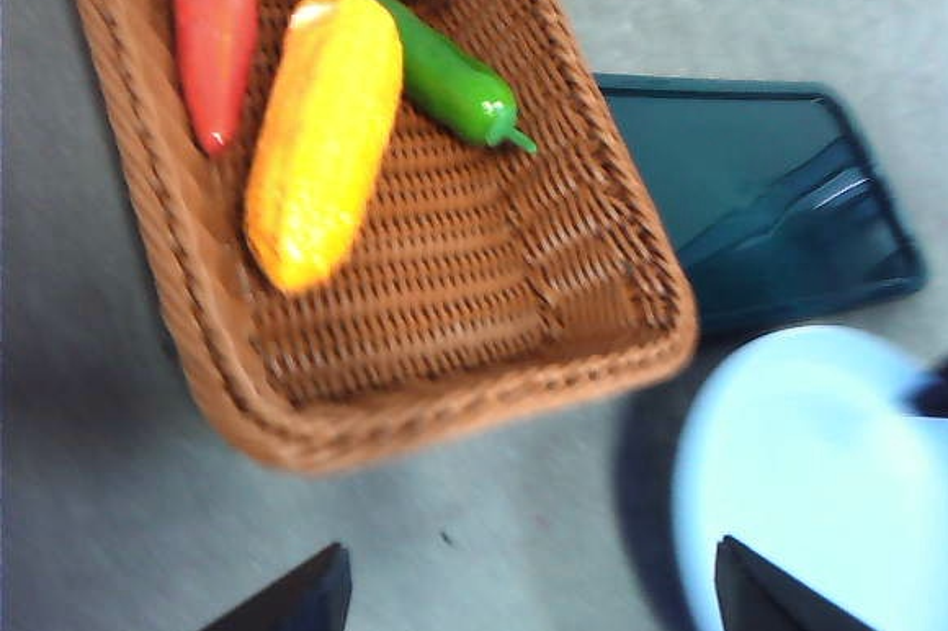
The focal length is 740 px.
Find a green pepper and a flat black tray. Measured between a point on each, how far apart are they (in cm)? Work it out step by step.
Green pepper: at (450, 79), depth ~ 33.2 cm
Flat black tray: at (752, 185), depth ~ 46.2 cm
Gap across the image ~ 17.3 cm
Depth gap = 46.2 - 33.2 = 13.0 cm
Distance = sqrt(gap across the image**2 + depth gap**2) = sqrt(17.3**2 + 13.0**2) = 21.6 cm
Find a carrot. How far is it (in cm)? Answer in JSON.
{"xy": [214, 56], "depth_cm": 28.9}
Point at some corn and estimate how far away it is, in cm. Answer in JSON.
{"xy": [324, 136], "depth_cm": 27.2}
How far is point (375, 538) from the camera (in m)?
0.287
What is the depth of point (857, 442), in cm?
41.7
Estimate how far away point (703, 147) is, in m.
0.456
